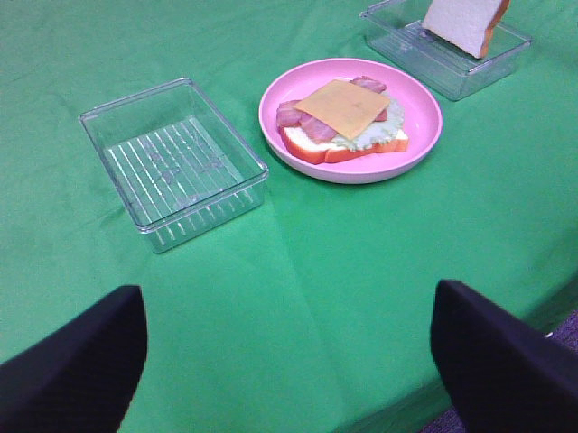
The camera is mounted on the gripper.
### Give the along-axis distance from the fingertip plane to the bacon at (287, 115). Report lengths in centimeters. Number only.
42.1

